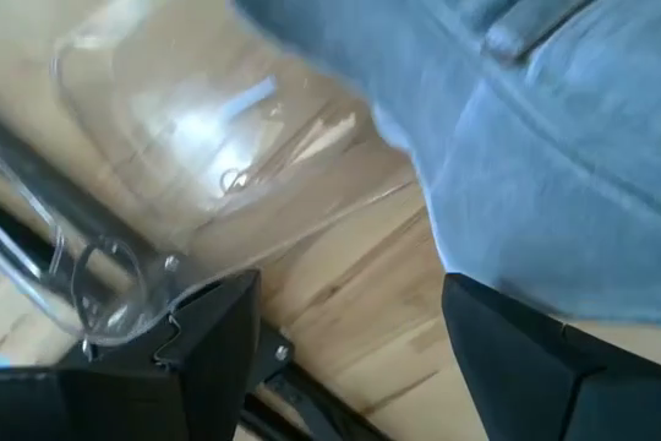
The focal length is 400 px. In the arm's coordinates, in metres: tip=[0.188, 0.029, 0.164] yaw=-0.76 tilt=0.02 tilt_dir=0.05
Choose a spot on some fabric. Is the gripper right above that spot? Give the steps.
Fabric: at (556, 136)
Spot straight below the gripper: (338, 168)
Gap right in the image ≈ 0.115 m
Gap up in the image ≈ 0.028 m
Image right, in the arm's axes = (cos(yaw), sin(yaw)) = (cos(-0.76), sin(-0.76)) = (0.725, -0.689)
Image up, in the arm's axes = (-sin(yaw), cos(yaw)) = (0.689, 0.725)
Move = gap right · image right + gap up · image up = 0.115 · (0.725, -0.689) + 0.028 · (0.689, 0.725) = (0.103, -0.059) m
Target = tip + move = (0.188, 0.029) + (0.103, -0.059) = (0.291, -0.030) m
Length of the move = √(0.103² + (-0.059)²) = 0.119 m
Lined up (within 0.02 m)? 0.119 ≥ 0.02, so no
